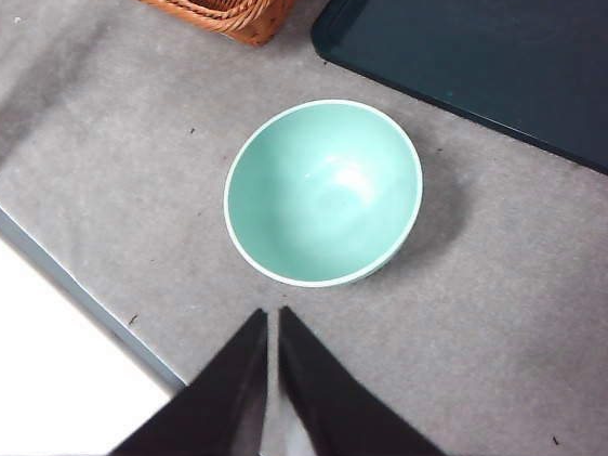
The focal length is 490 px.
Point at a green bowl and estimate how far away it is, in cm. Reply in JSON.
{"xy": [324, 192], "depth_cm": 34.5}
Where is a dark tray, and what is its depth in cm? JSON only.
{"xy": [478, 35], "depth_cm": 34.9}
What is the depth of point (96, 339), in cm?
36.6
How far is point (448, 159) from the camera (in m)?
0.328
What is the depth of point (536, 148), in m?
0.310
